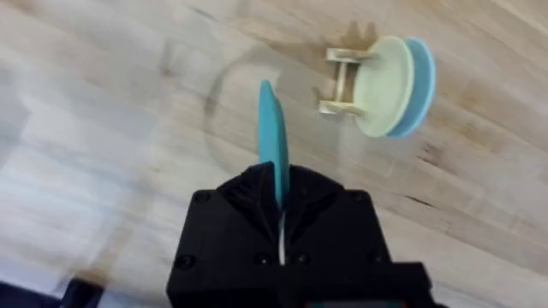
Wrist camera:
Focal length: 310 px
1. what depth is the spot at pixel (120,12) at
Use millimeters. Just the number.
374
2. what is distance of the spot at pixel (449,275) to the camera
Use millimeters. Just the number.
516
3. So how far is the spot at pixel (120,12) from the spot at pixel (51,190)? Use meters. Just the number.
0.251
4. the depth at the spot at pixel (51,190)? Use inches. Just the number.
16.4
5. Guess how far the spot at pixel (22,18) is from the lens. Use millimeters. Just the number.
365
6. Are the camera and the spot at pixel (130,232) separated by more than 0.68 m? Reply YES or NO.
NO
